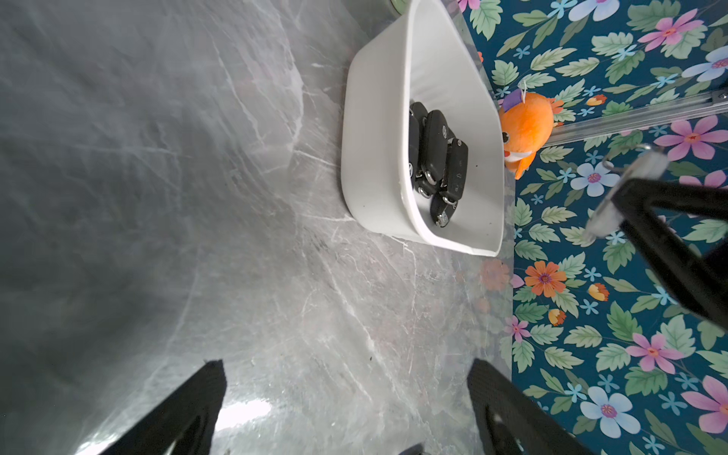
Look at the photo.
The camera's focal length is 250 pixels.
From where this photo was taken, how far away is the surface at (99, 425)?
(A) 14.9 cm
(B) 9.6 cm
B
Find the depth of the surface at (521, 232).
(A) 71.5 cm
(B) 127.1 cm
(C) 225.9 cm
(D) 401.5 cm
A
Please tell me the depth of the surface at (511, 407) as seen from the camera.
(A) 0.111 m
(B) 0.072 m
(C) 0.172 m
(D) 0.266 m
B
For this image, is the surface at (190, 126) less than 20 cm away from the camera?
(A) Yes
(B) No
A
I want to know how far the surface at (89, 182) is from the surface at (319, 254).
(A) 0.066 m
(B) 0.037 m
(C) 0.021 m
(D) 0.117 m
D
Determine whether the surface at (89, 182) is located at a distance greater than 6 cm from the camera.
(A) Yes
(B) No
A
